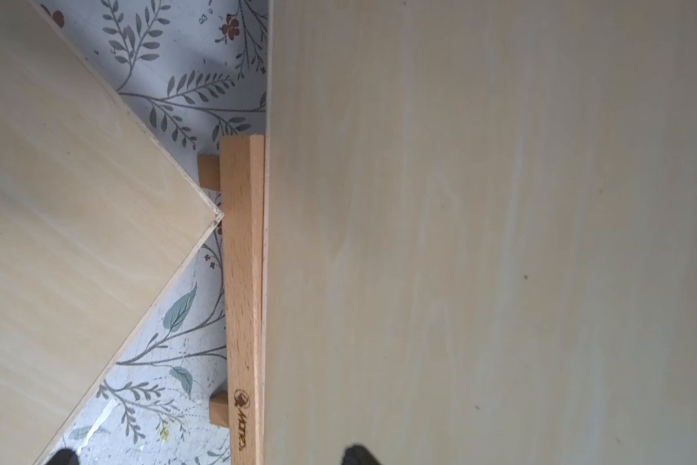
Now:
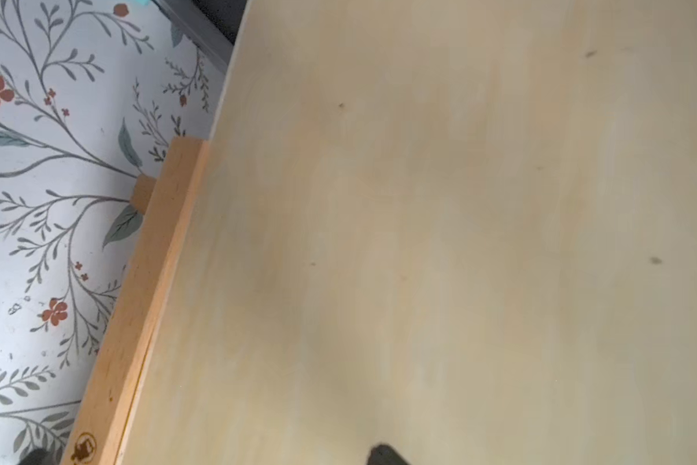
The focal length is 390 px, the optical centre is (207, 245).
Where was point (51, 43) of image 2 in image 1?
out of view
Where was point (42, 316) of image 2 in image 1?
[222, 29]
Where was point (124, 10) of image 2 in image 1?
out of view
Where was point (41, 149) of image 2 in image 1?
out of view
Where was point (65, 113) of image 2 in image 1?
out of view
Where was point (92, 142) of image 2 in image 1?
out of view
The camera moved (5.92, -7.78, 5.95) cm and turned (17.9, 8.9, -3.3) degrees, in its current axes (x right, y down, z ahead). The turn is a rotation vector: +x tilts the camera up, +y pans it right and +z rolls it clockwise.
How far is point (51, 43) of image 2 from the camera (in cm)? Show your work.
Same point in image 1: out of view, so can't triangulate
Depth by eye ≈ 20.8 cm
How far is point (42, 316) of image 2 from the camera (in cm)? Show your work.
Same point in image 1: (222, 29)
Lens distortion: small, but non-square pixels can throw off triangulation
Depth by eye ≈ 19.9 cm
